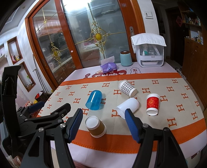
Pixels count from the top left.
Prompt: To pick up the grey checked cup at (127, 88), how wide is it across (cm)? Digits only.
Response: 6.0

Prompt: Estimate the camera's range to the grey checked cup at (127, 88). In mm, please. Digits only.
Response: 396

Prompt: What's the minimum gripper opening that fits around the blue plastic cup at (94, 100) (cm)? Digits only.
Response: 6.9

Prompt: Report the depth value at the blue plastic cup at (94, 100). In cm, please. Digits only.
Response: 38.3

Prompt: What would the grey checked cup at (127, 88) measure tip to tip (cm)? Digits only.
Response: 10.5

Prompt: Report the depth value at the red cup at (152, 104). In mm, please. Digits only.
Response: 276

